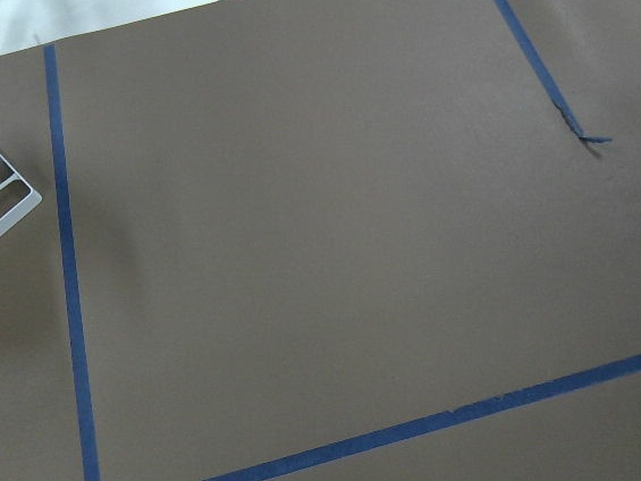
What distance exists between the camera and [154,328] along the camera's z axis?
0.367 metres

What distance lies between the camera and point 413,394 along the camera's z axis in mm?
344

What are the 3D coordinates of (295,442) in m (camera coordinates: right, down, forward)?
(-0.016, 0.130, 0.335)

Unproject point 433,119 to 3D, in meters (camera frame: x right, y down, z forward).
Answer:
(0.090, -0.096, 0.422)

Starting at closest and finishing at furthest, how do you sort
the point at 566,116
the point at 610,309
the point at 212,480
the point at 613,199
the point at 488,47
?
the point at 212,480, the point at 610,309, the point at 613,199, the point at 566,116, the point at 488,47

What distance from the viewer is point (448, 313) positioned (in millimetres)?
363

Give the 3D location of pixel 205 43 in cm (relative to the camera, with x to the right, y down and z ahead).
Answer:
(-10.0, -17.1, 46.0)

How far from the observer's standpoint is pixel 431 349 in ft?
1.162

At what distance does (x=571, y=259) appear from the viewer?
0.374 metres

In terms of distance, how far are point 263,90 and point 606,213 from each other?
28.0cm

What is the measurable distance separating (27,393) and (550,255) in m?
0.375

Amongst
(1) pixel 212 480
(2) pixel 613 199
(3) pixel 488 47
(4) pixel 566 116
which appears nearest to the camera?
(1) pixel 212 480

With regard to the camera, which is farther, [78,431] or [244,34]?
[244,34]

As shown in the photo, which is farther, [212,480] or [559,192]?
[559,192]

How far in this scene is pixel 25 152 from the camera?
426mm

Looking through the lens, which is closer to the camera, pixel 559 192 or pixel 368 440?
pixel 368 440

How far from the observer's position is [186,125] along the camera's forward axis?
1.409ft

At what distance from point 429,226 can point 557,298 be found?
10.0 centimetres

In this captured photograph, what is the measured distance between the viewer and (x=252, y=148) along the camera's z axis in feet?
1.375

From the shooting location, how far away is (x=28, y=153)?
42.5 centimetres

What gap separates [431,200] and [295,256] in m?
0.110

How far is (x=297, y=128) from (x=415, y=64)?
114 millimetres

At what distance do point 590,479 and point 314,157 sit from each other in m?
0.286
